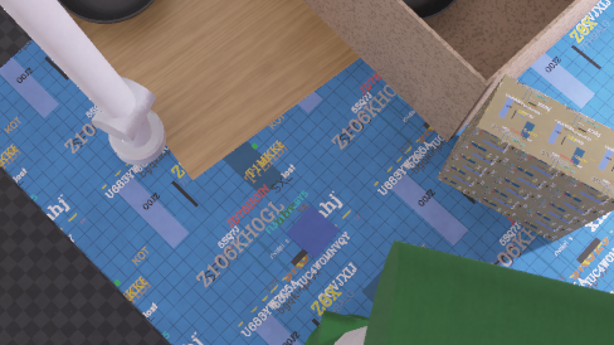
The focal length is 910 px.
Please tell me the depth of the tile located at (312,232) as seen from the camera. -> About 113.0 centimeters.
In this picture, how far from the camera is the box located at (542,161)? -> About 92.5 centimeters.
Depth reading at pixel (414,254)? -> About 35.5 centimeters.
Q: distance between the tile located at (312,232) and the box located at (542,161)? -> About 31.5 centimeters.
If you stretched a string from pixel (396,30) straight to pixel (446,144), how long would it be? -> About 19.7 centimeters.
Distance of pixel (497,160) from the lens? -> About 98.6 centimeters.
